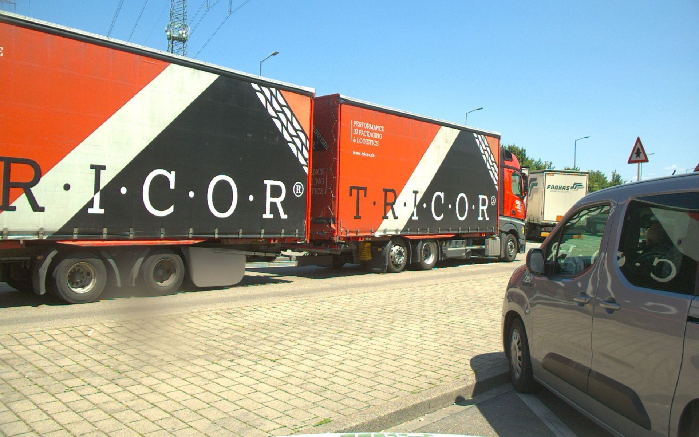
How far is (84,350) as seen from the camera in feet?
18.6

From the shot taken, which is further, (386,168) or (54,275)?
(386,168)

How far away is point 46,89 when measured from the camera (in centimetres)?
856

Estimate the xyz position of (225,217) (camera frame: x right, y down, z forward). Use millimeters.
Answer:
(-2418, 51, 10993)

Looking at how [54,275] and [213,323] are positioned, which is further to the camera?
[54,275]

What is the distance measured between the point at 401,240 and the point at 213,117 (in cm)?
638

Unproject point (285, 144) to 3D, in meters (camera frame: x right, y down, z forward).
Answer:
(-1.42, -1.38, 12.04)

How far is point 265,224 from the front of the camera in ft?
38.3

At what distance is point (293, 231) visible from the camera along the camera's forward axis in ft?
40.1

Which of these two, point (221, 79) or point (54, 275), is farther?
point (221, 79)

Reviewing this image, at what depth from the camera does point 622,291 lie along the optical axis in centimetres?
360

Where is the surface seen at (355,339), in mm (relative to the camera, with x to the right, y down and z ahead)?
(-3, 1345, 6644)

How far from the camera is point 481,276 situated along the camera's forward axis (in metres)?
14.2

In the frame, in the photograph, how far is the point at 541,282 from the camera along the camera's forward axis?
4802 millimetres

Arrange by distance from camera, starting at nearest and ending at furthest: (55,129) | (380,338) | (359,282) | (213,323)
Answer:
(380,338), (213,323), (55,129), (359,282)

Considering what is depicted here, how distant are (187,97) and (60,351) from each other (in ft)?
18.3

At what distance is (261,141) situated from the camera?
11629 millimetres

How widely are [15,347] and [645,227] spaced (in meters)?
5.64

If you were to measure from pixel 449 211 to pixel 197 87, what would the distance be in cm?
859

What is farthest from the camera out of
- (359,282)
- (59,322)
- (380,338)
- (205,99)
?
(359,282)

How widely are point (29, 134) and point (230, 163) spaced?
3.52 meters

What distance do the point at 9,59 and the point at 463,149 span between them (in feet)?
40.2

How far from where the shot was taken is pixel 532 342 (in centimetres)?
504
